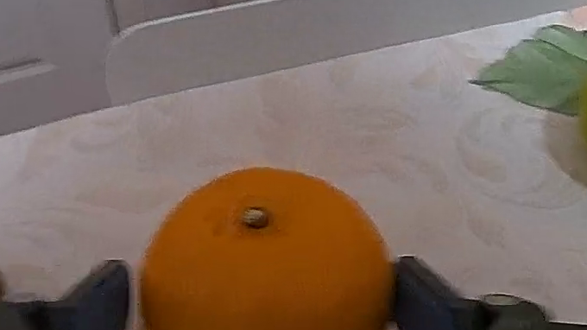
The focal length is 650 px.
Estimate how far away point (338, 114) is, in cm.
23.2
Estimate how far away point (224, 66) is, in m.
0.24
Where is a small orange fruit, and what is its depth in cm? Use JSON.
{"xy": [268, 285], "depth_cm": 12.3}
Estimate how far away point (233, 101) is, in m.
0.24
